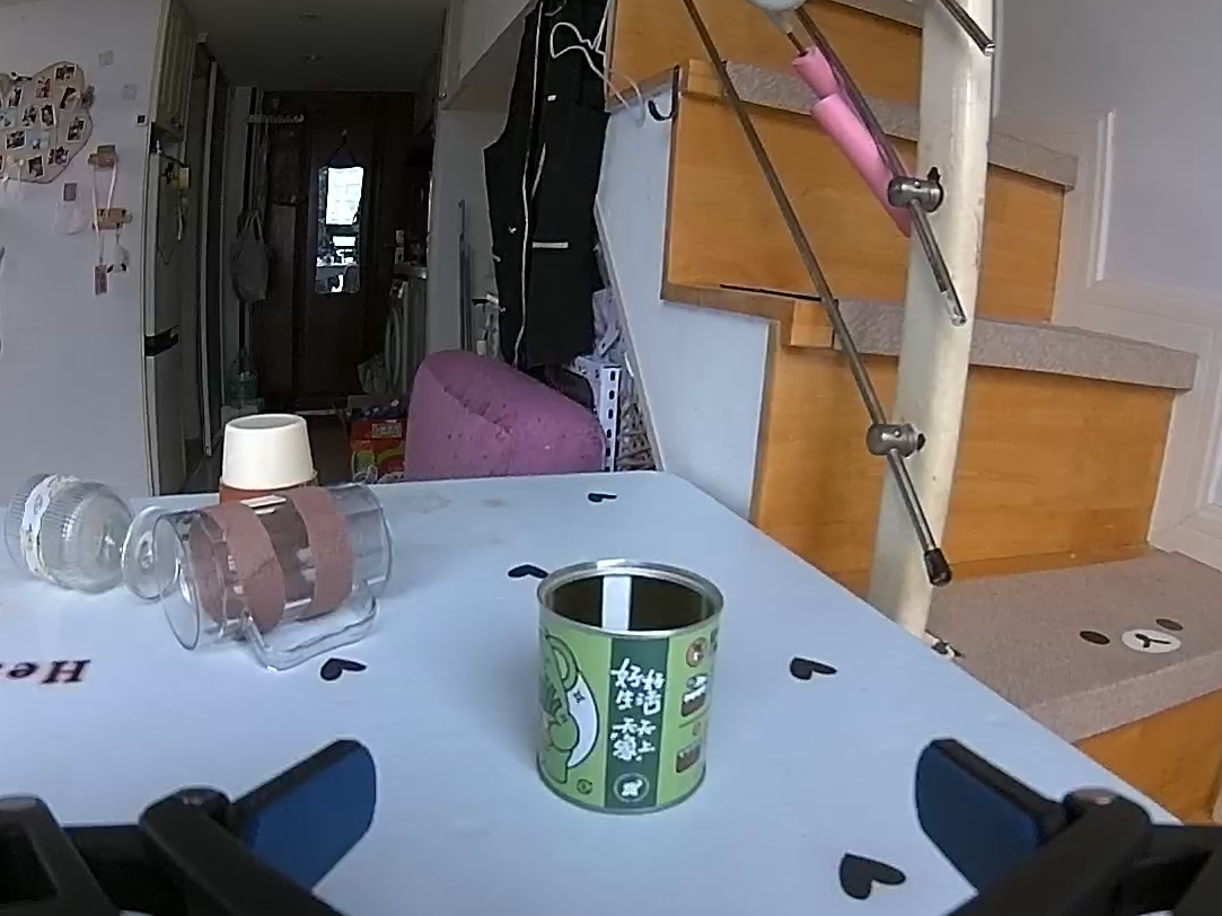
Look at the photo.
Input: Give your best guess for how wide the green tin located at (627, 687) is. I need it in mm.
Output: 68
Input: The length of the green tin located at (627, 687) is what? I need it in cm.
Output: 10.9
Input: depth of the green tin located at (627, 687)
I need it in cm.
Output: 30.8
